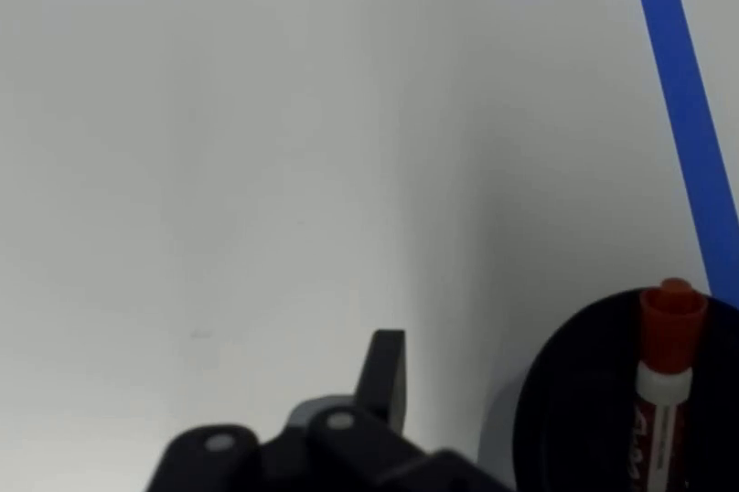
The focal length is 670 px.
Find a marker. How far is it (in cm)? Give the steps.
Position in the image: (673, 306)
Edge pixels: (635, 387), (690, 391)
Apparent size = √((690 − 635)² + (391 − 387)²) = 55 px
Actual size ≈ 1.6 cm
Distance from the camera = focal length × actual size / apparent size = 670 × 1.6 / 55 = 19.5 cm
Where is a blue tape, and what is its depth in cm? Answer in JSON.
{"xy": [690, 112], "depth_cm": 34.8}
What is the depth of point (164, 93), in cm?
31.1
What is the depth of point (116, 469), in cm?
25.9
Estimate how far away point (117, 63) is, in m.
0.313
